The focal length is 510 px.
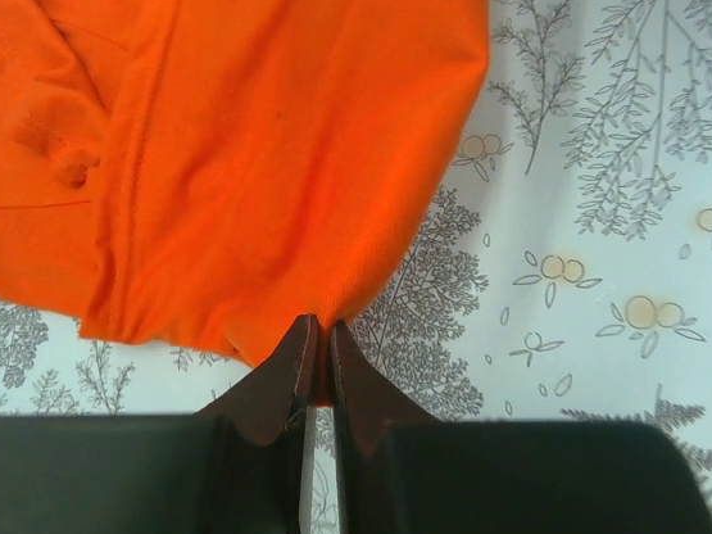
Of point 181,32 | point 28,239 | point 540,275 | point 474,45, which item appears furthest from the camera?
point 28,239

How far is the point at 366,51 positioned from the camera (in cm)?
21.5

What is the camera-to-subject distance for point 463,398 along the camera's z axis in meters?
0.22

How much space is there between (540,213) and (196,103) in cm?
16.4

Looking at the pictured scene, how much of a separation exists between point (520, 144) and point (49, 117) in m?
0.23

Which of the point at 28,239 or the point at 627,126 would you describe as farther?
the point at 28,239

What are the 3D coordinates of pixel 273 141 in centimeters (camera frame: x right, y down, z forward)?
(-3.7, -5.7, 22.8)

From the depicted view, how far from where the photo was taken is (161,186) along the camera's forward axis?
0.24m

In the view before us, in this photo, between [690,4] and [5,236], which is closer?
[690,4]

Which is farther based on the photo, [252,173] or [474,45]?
[252,173]

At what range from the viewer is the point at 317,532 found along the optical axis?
0.749 ft

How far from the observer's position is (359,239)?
156 millimetres

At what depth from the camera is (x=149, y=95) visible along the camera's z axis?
0.784 feet

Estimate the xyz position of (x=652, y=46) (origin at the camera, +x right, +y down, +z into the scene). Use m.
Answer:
(0.119, -0.088, 0.208)

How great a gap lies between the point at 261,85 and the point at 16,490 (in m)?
0.23

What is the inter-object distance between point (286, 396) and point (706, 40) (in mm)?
219

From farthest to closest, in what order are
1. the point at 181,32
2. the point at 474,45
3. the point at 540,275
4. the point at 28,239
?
1. the point at 28,239
2. the point at 181,32
3. the point at 540,275
4. the point at 474,45

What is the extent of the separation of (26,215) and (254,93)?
0.488 feet

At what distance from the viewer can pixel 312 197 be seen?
0.22 metres

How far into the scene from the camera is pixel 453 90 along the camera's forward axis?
18.0 centimetres

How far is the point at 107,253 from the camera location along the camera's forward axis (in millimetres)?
246

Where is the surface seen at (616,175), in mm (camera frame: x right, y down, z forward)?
(105, -37, 208)

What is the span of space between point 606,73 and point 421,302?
0.396 feet
